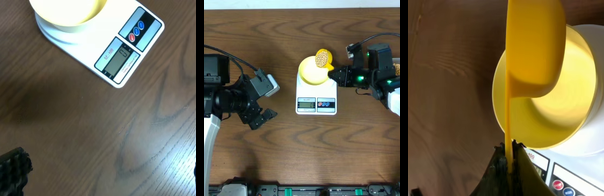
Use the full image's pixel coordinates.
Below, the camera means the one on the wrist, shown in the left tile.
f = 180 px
wrist-cam end effector alignment to the scale seen at (118, 51): right 0.007 m, up 0.008 m
the bowl seen at (66, 13) offset from gripper (L/R): left 0.079 m
Image-frame vertical shift to point the jaws at the bowl seen at (66, 13): up
the bowl seen at (66, 13) offset from the jaw tips along pointing direction: 0.253 m
remaining gripper advance to the scale seen at (118, 51): 0.245 m
